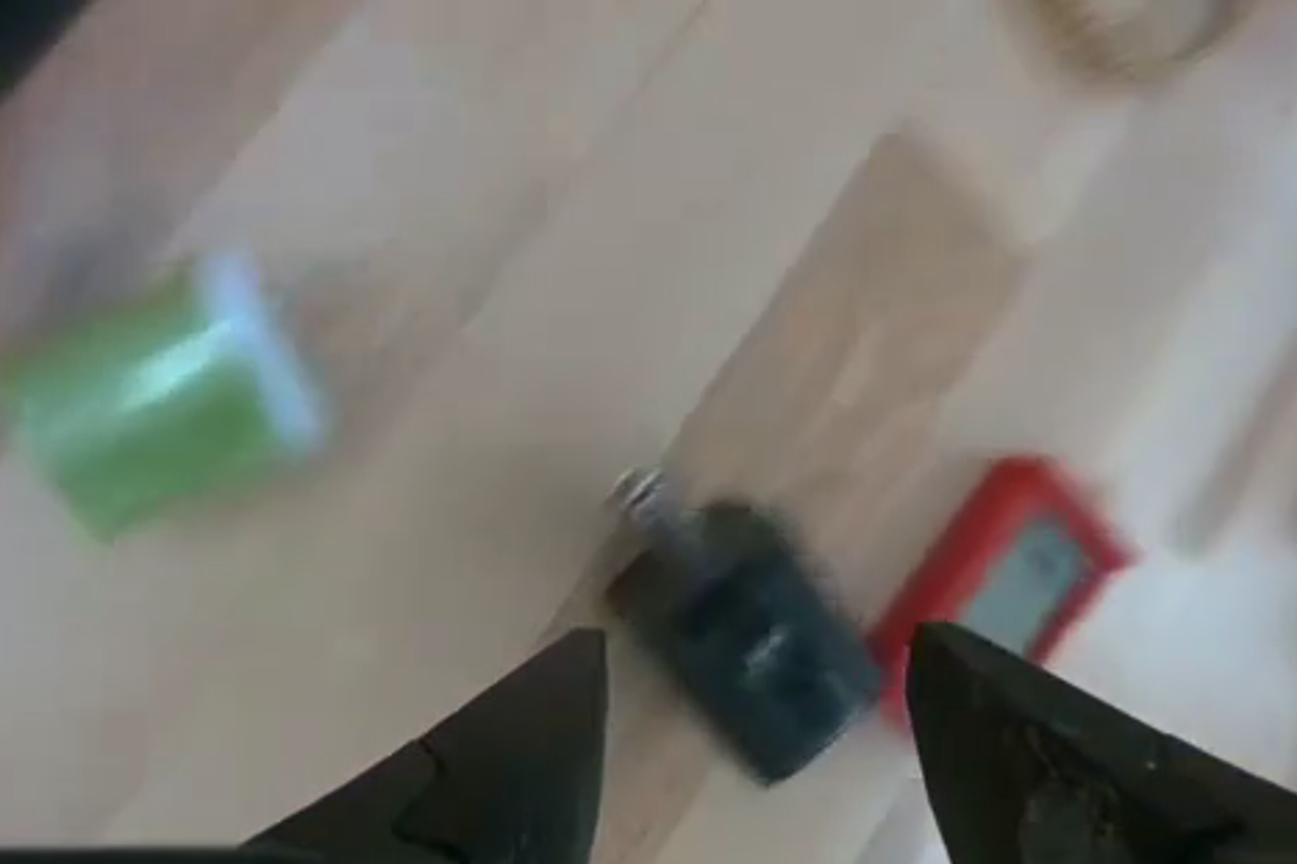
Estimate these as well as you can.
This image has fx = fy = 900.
How broad is the green plug at (154, 404)? -> I'd put it at 3.4 centimeters.
Tell me how far into the scene the flat red case at (1001, 570) sits, measured from the camera. -> 19.0 centimeters from the camera.
Tell which is farther away: the black charger at (751, 654) or the green plug at (154, 404). -> The more distant is the black charger.
